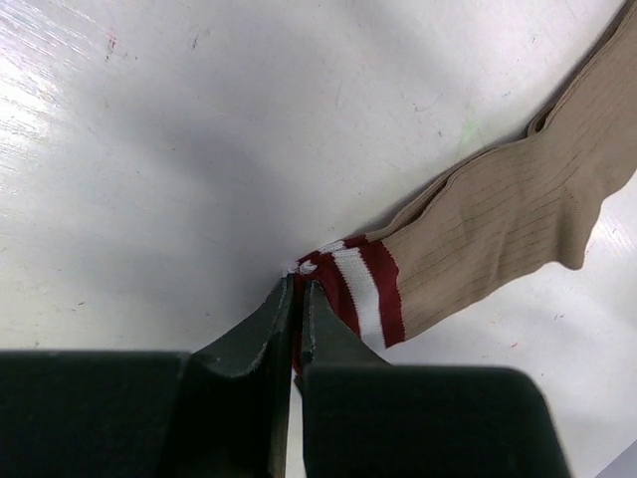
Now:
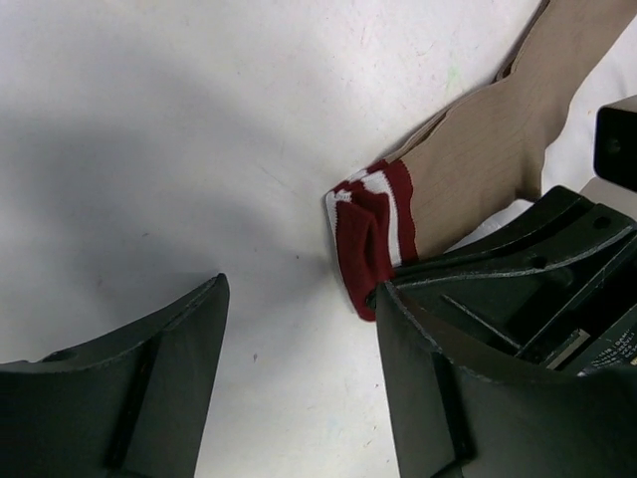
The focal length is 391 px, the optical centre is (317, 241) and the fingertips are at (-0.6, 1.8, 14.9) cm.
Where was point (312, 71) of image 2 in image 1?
[269, 139]
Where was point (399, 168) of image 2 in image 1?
[380, 251]
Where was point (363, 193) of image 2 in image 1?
[332, 269]
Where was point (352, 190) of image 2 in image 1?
[319, 264]
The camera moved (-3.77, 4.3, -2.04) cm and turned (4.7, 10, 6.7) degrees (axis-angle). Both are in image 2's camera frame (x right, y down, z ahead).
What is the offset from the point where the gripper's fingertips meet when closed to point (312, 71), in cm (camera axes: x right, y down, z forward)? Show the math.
Match in image 1: (269, 139)
Lens distortion: small
Without the rotation = (269, 139) rotated by (-4.7, -10, -6.7) degrees = (189, 180)
Parallax in x = 189 - 312 = -123 px
Pixels from centre = 189 - 317 = -128 px
Depth = (focal length * move right - pixels from centre * move ahead) / parallax = (391 * (-3.77) - (-128) * (-2.04)) / (-123) = (-1474.07 - 261.12) / (-123) = -1735.19 / (-123) = 14.1 cm
Right of the camera = (x - centre x) * depth / focal length = (312 - 317) * 14.1 / 391 = -0.2 cm
Down from the camera = (y - centre y) * depth / focal length = (71 - 241) * 14.1 / 391 = -6.1 cm
Offset = (right, down, depth) - fingertips = (-0.2, -6.1, 14.1) - (-0.6, 1.8, 14.9) = (0.4, -7.9, -0.8) cm
Between the fingers? no
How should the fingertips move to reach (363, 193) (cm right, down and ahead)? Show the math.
Match in image 1: (332, 269)
Lens distortion: small
Without the rotation = (332, 269) rotated by (-4.7, -10, -6.7) degrees = (269, 304)
Parallax in y = 304 - 193 = 111 px
Pixels from centre = 304 - 241 = 63 px
Depth = (focal length * move down - pixels from centre * move ahead) / parallax = (391 * 4.3 - 63 * (-2.04)) / 111 = (1681.3 - (-128.52)) / 111 = 1809.82 / 111 = 16.3 cm
Right of the camera = (x - centre x) * depth / focal length = (363 - 317) * 16.3 / 391 = 1.9 cm
Down from the camera = (y - centre y) * depth / focal length = (193 - 241) * 16.3 / 391 = -2.0 cm
Offset = (right, down, depth) - fingertips = (1.9, -2.0, 16.3) - (-0.6, 1.8, 14.9) = (2.5, -3.8, 1.4) cm
Between the fingers? no
